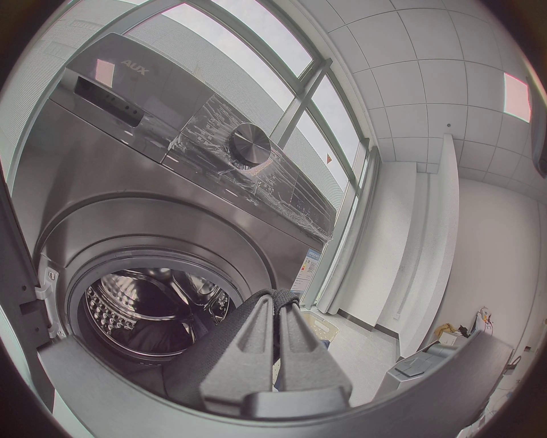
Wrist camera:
The photo places pixel (337, 269) at a depth of 1.9 m.
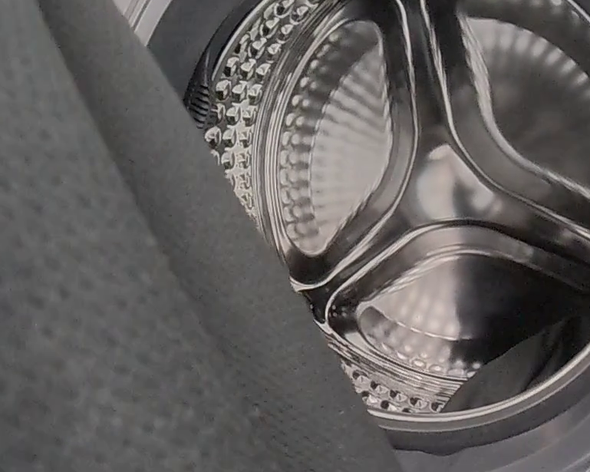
The photo places pixel (548, 230) at a depth of 0.4 m.
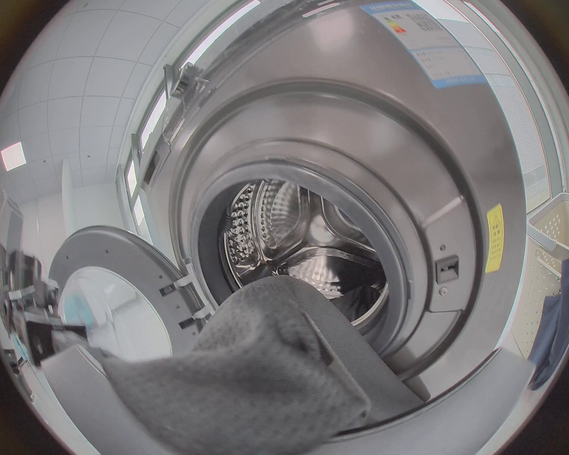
The photo places pixel (342, 223) at a depth of 0.4 m.
